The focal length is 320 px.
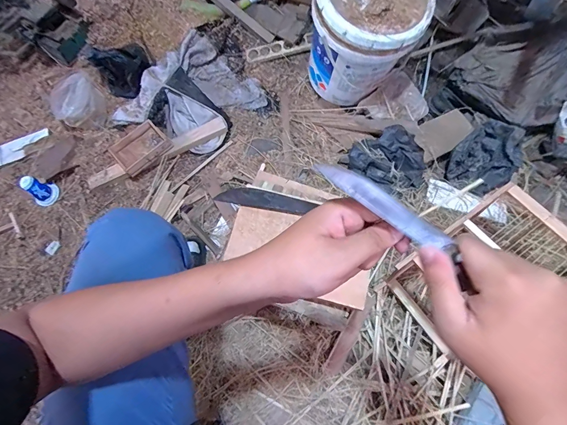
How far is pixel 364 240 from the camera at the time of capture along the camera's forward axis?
0.249 meters

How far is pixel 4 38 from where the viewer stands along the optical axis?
103.1 centimetres

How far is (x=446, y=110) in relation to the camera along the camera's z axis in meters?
1.055

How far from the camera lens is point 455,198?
3.022 feet

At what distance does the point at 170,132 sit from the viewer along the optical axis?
1.019 metres

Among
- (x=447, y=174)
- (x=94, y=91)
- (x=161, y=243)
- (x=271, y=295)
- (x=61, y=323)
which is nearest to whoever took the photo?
(x=271, y=295)

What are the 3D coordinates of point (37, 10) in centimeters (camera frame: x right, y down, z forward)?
(-77.1, -63.1, 99.1)

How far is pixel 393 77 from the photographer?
3.261ft

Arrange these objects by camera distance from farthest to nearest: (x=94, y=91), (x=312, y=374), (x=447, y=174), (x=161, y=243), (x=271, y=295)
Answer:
1. (x=94, y=91)
2. (x=447, y=174)
3. (x=312, y=374)
4. (x=161, y=243)
5. (x=271, y=295)

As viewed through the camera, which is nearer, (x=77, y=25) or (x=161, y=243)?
(x=161, y=243)

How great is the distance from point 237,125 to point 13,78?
31.68 inches

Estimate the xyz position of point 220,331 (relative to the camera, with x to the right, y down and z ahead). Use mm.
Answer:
(-161, 307, 813)

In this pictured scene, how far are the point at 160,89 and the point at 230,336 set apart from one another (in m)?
0.762

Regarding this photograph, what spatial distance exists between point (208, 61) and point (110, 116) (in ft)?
1.197

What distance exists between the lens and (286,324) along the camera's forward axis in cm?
80.9

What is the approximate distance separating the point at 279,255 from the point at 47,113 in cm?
114.7

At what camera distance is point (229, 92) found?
1045mm

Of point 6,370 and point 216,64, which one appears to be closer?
point 6,370

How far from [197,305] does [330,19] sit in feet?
2.520

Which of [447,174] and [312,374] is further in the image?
[447,174]

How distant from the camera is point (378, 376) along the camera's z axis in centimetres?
76.1

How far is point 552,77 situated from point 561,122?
0.136m

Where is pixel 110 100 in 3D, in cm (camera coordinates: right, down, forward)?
(-56.8, -36.6, 103.7)
